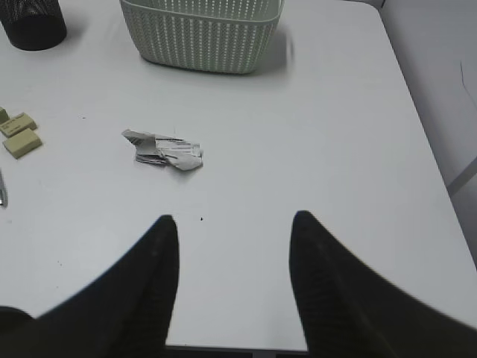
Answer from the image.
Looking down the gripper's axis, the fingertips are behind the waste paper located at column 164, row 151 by 27.5 cm.
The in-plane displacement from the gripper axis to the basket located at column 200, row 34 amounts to 3.5 cm to the left and 3.4 cm up.
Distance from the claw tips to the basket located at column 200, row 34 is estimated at 37.5 cm.
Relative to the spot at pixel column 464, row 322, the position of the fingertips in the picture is higher.
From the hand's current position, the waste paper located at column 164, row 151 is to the left.
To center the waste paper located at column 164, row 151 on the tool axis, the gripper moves 7.4 cm to the left and 7.8 cm down.
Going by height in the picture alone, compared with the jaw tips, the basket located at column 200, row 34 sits higher.
